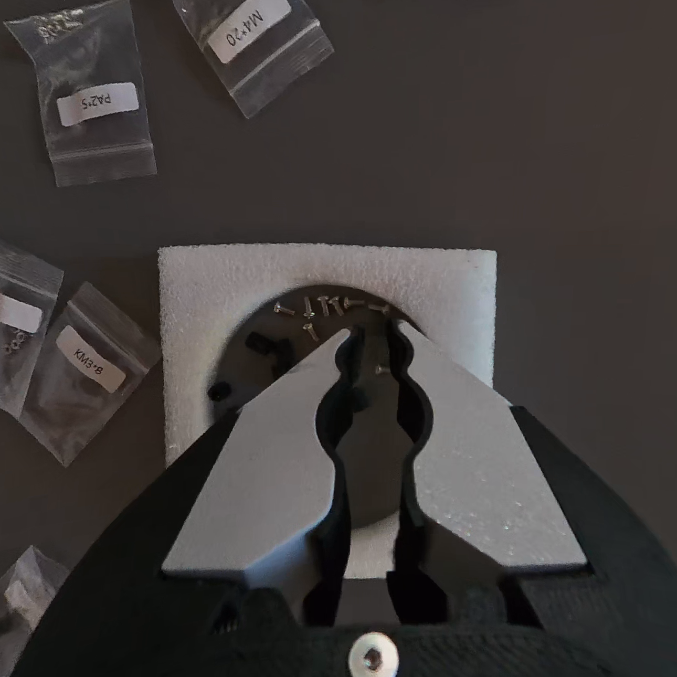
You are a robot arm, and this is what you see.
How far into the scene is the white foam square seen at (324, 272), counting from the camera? 148 millimetres
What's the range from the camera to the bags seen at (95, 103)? 171 millimetres
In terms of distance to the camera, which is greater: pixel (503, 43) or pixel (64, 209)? Pixel (64, 209)
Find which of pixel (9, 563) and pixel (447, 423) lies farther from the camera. Pixel (9, 563)
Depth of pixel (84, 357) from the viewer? 174 millimetres
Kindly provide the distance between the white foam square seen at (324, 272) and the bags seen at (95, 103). 106 millimetres
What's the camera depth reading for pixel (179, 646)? 54 millimetres
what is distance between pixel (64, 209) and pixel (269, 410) 133 millimetres
